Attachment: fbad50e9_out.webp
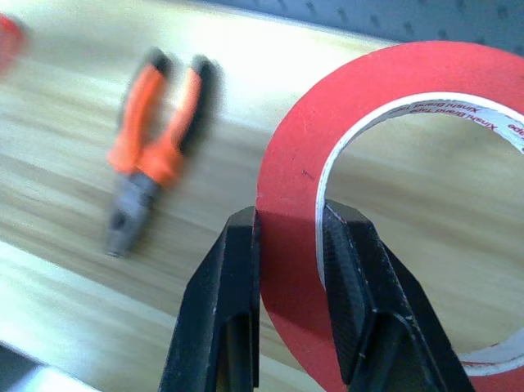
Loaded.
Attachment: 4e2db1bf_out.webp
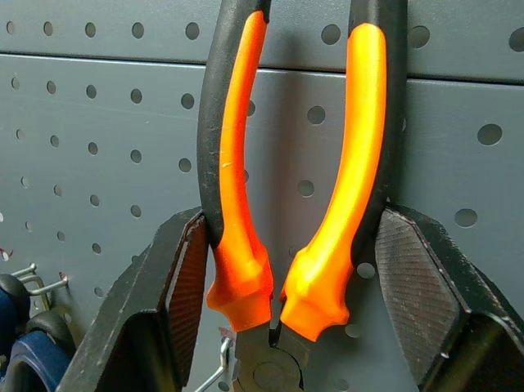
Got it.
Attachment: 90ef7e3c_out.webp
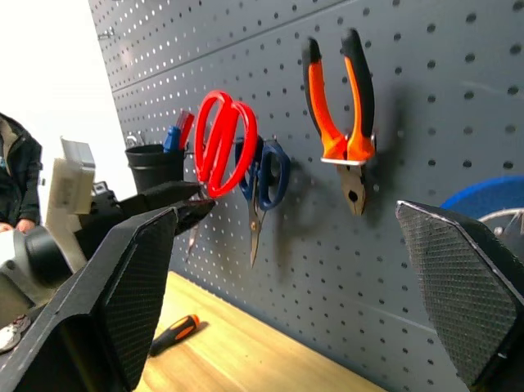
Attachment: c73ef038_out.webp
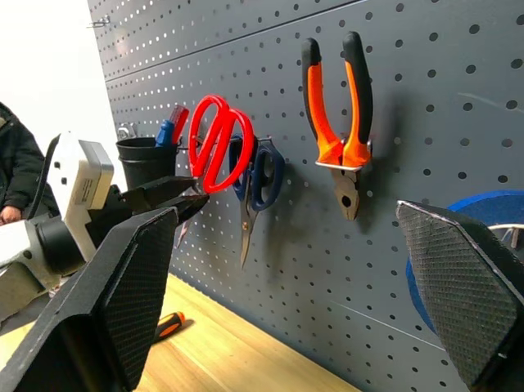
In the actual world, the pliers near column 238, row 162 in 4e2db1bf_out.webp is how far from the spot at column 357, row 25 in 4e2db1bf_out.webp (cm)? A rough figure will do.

approx 4 centimetres

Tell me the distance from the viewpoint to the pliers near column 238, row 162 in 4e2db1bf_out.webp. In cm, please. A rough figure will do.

Depth: 8 centimetres.

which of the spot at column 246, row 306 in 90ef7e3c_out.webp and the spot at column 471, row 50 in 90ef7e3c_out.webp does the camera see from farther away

It would be the spot at column 246, row 306 in 90ef7e3c_out.webp.

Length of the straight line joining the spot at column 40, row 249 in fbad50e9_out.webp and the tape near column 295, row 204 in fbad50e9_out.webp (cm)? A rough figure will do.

They're about 21 centimetres apart.

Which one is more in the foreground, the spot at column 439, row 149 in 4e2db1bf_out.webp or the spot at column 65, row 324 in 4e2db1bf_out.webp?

The spot at column 439, row 149 in 4e2db1bf_out.webp is nearer the lens.

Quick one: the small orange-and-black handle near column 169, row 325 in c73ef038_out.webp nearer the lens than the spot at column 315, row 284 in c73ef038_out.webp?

No

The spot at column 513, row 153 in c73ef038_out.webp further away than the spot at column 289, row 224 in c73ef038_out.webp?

No

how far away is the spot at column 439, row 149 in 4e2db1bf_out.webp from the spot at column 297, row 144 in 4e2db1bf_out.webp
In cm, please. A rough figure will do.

It comes to 4 centimetres.

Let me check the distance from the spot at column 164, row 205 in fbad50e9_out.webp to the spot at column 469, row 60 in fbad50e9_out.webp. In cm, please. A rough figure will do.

Roughly 18 centimetres.

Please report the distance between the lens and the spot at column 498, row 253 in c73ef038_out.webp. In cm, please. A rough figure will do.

The depth is 7 centimetres.

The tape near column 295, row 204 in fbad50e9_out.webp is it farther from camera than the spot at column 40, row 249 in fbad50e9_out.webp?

No

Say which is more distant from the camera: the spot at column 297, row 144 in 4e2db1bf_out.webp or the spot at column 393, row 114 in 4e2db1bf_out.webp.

The more distant is the spot at column 297, row 144 in 4e2db1bf_out.webp.

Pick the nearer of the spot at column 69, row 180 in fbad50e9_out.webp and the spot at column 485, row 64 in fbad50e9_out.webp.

The spot at column 485, row 64 in fbad50e9_out.webp, it seems.

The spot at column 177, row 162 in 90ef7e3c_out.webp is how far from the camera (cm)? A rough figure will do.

The spot at column 177, row 162 in 90ef7e3c_out.webp sits about 45 centimetres away.

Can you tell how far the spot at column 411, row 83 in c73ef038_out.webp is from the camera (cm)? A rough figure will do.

24 centimetres or so.

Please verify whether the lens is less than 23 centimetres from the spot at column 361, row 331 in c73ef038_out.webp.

No

